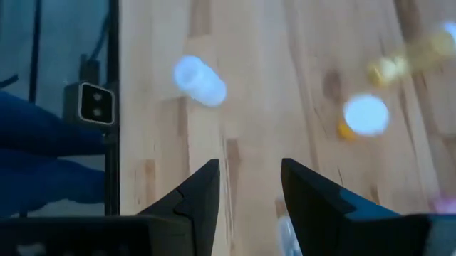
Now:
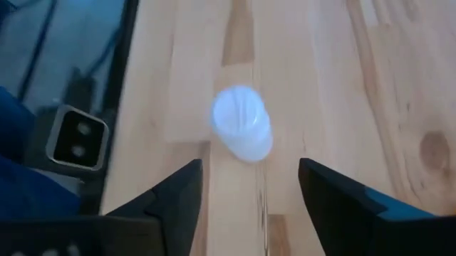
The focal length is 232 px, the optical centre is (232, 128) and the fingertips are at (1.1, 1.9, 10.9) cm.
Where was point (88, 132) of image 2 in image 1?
[100, 98]
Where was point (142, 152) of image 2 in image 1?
[141, 110]
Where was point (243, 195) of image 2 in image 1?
[209, 129]
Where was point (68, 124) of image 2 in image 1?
[87, 94]
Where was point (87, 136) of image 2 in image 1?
[101, 101]
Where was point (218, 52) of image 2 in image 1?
[185, 28]
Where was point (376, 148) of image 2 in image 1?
[294, 88]
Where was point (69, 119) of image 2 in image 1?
[86, 90]
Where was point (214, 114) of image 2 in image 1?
[177, 75]
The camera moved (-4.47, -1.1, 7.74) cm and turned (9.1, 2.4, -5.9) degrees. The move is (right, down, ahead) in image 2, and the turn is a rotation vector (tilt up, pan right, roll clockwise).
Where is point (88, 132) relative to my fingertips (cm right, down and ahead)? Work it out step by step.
Match in image 1: (100, 98)
Lens distortion: small, but the shift is too small to rely on once the turn is undone
Estimated depth ≈ 19.0 cm
Right of the camera = (x - centre x) * depth / focal length = (88 - 232) * 19.0 / 232 = -11.8 cm
Down from the camera = (y - centre y) * depth / focal length = (132 - 128) * 19.0 / 232 = 0.3 cm
Offset = (right, down, depth) - fingertips = (-11.8, 0.3, 19.0) - (1.1, 1.9, 10.9) = (-12.9, -1.6, 8.1) cm
Would closing now pinch that exact spot? no
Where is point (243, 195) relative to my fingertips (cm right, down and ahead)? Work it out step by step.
Match in image 1: (209, 129)
Lens distortion: small
Corrected for the turn = (209, 129) rotated by (-9.1, -2.4, 5.9) degrees = (197, 163)
Disparity in x = 197 - 243 = -46 px
Pixels from centre = 197 - 232 = -35 px
Depth = (focal length * move right - pixels from centre * move ahead) / disparity = (232 * (-4.47) - (-35) * 7.74) / (-46) = (-1037.04 - (-270.9)) / (-46) = -766.14 / (-46) = 16.7 cm
Right of the camera = (x - centre x) * depth / focal length = (243 - 232) * 16.7 / 232 = 0.8 cm
Down from the camera = (y - centre y) * depth / focal length = (195 - 128) * 16.7 / 232 = 4.8 cm
Offset = (right, down, depth) - fingertips = (0.8, 4.8, 16.7) - (1.1, 1.9, 10.9) = (-0.3, 2.9, 5.8) cm
Would closing now pinch that exact spot? no
